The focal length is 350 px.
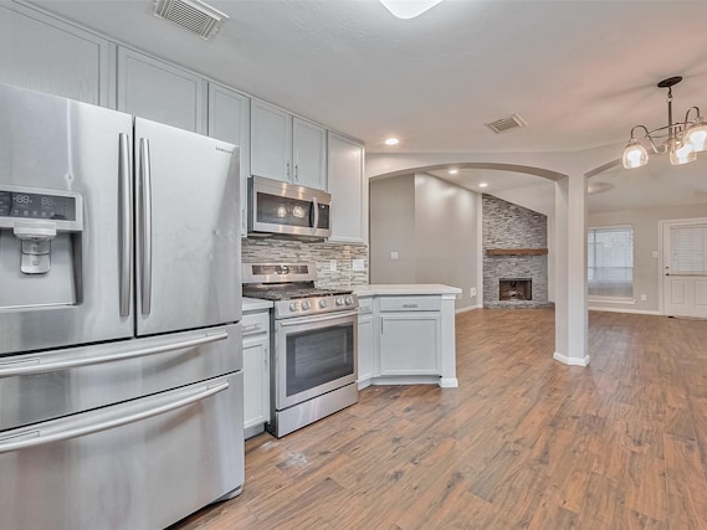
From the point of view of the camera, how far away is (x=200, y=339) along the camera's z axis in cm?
154

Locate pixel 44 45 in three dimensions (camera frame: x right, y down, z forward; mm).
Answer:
(-1455, -1036, 1704)

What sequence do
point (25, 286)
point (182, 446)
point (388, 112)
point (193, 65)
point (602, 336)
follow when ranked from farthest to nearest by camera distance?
1. point (602, 336)
2. point (388, 112)
3. point (193, 65)
4. point (182, 446)
5. point (25, 286)

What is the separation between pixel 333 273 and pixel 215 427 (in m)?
2.00

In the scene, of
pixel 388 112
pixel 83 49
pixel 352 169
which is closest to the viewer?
pixel 83 49

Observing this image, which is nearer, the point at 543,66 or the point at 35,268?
the point at 35,268

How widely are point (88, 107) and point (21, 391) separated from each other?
3.26ft

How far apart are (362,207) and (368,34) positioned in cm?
174

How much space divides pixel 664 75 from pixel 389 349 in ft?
8.86

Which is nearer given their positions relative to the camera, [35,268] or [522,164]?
[35,268]

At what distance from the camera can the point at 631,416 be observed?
247cm

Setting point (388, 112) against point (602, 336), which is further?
point (602, 336)

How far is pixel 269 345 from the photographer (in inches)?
89.3

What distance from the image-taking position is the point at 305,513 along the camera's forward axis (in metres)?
1.59

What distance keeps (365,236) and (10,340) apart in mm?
2728

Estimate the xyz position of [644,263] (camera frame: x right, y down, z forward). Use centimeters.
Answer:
(590, -2, 700)

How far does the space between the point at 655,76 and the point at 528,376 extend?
101 inches

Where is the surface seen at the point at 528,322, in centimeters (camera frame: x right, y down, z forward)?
(315, 103, 624)

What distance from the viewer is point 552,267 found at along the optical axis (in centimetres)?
792

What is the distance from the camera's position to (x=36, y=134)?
1.20 meters

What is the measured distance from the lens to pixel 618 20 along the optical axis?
5.49ft

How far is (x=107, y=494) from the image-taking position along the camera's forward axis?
130cm

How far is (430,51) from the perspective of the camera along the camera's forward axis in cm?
196
